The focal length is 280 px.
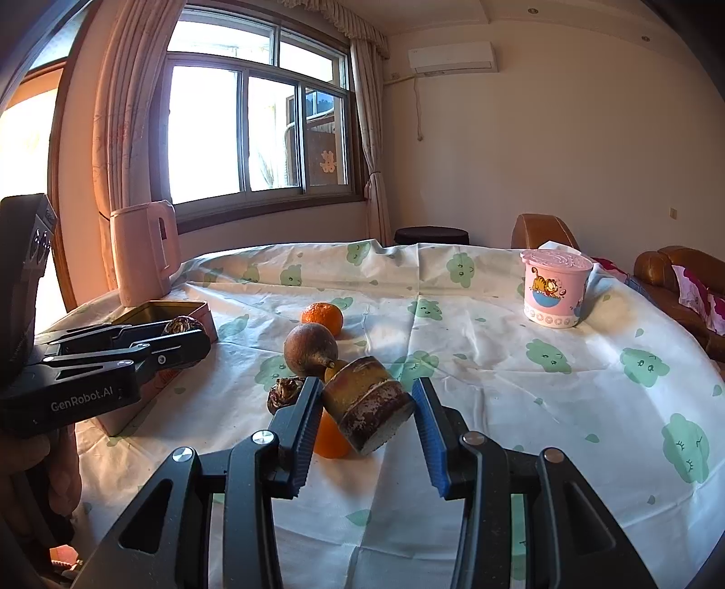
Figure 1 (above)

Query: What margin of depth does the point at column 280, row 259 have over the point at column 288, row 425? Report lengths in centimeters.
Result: Around 40.9 centimeters.
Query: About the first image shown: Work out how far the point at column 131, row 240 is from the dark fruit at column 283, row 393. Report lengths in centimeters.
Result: Around 52.0 centimeters.
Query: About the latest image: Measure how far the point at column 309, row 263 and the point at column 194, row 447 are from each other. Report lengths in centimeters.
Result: Around 36.8 centimeters.
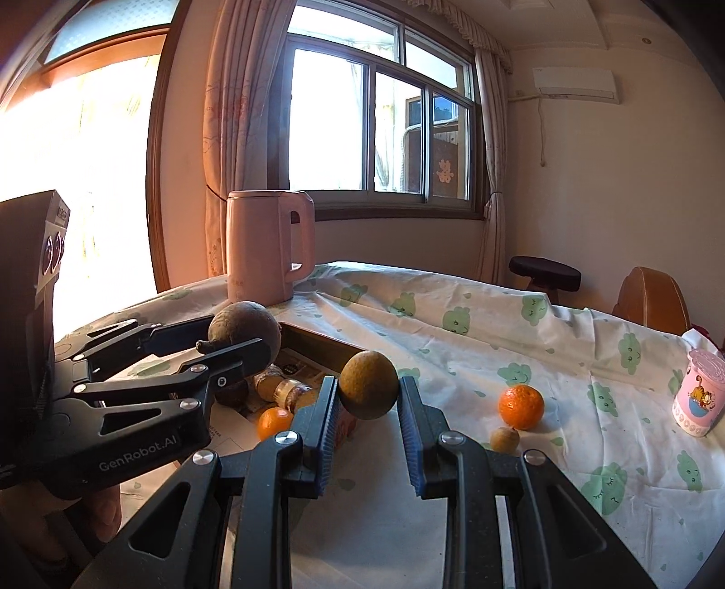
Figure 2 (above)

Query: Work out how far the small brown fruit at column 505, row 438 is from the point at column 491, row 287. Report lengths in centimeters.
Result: Around 28.4 centimeters.
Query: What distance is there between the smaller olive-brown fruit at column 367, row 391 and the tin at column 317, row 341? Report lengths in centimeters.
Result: Around 20.5 centimeters.
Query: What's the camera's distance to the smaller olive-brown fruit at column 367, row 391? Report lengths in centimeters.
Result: Around 10.6 centimeters.
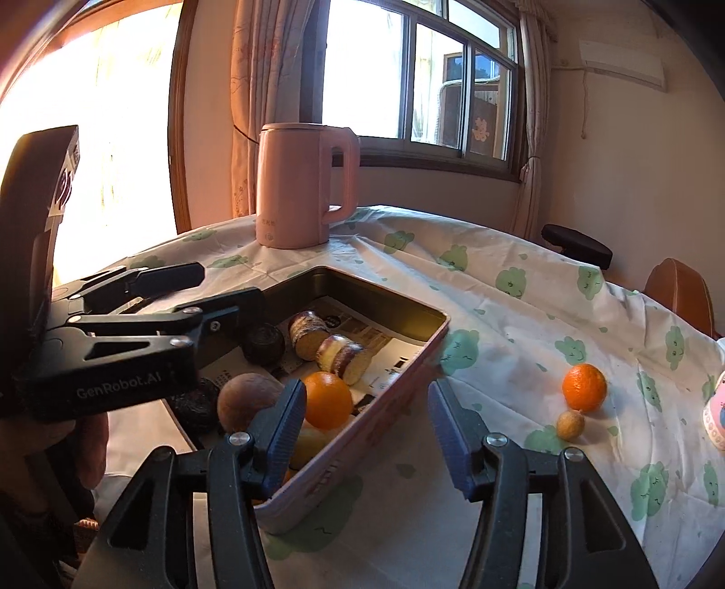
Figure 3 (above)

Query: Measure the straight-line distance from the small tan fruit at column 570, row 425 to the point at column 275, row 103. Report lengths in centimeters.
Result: Around 113.5 centimeters.
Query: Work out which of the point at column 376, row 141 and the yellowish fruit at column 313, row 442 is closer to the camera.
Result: The yellowish fruit at column 313, row 442.
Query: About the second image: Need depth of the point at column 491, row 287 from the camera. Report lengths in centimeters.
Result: Around 41.6 centimeters.
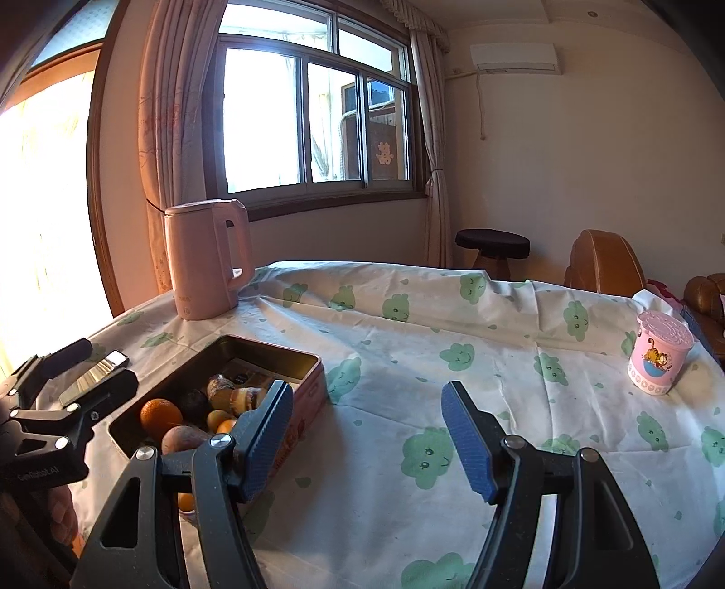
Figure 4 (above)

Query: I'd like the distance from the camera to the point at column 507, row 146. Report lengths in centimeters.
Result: Around 184.4 centimeters.
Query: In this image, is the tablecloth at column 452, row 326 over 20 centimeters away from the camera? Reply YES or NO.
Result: YES.
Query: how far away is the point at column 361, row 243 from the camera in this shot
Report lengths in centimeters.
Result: Around 179.7 centimeters.
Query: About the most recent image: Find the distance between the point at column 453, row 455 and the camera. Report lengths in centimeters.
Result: Around 20.5 centimeters.
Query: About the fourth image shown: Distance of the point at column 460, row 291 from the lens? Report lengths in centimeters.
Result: Around 40.8 centimeters.
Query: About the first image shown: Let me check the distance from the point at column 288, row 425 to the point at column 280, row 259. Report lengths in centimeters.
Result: Around 45.1 centimeters.
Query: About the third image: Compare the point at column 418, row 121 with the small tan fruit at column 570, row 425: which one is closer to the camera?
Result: The small tan fruit at column 570, row 425.
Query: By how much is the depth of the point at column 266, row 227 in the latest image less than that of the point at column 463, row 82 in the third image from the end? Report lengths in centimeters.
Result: 46.5 centimeters.
